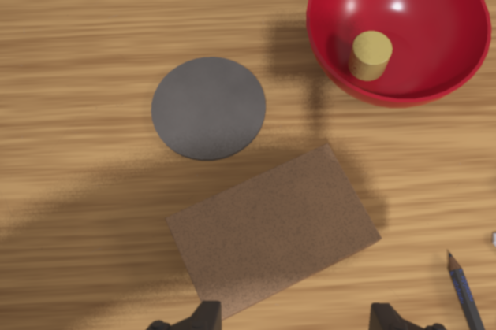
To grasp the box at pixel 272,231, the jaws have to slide left.
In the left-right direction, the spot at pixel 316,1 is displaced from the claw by 25mm right.
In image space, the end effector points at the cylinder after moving up.
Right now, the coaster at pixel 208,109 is 223mm from the gripper tips.
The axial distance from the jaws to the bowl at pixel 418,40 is 228mm.
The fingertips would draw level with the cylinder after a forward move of 192mm.
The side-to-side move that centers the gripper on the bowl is 121mm right.
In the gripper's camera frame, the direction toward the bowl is up.
